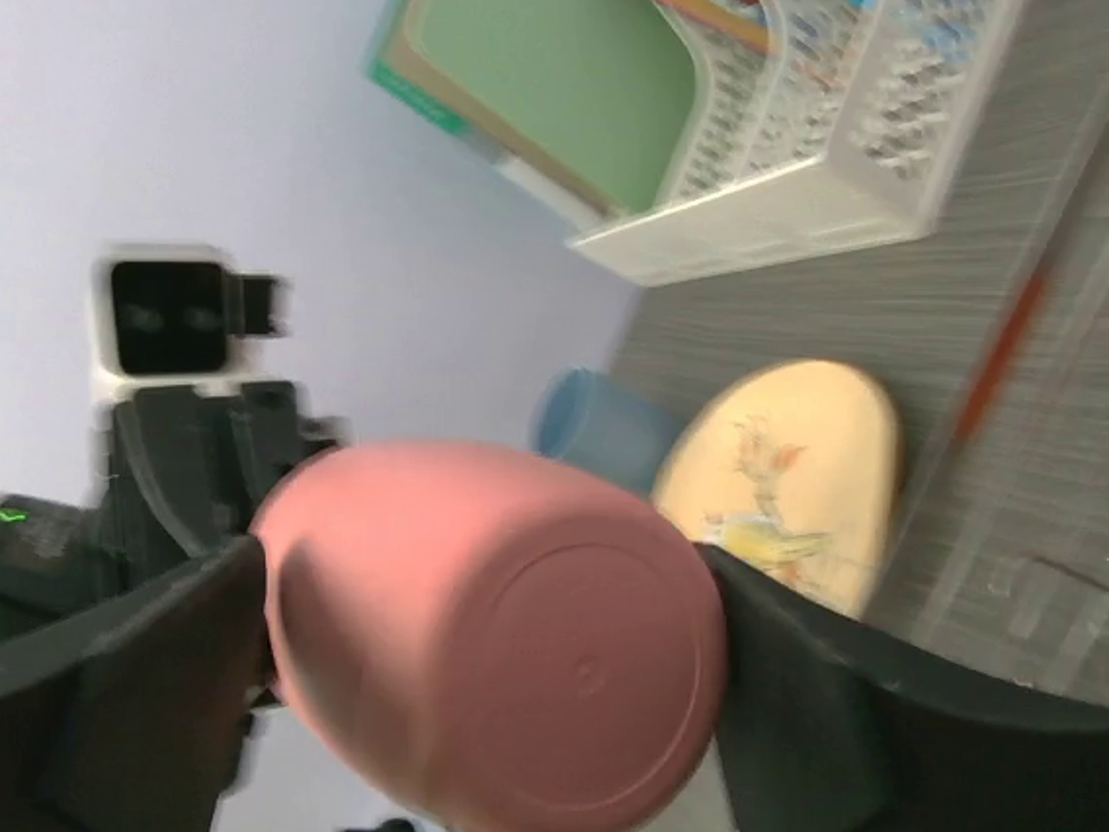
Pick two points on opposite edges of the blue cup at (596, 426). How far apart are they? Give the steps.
Physical size ≈ 10.0 cm
Edge pixels: (544, 400), (664, 460)
Size in the image = √((664 - 544)² + (460 - 400)²) = 134 px
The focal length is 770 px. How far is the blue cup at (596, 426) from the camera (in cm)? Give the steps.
Depth = focal length × physical size / size in the image = 770 × 10.0 / 134 = 57.5 cm
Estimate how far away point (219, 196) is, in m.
0.66
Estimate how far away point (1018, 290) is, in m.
0.37
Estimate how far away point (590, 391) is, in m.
0.53
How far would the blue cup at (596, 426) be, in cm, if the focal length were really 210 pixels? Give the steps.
Depth = focal length × physical size / size in the image = 210 × 10.0 / 134 = 15.7 cm
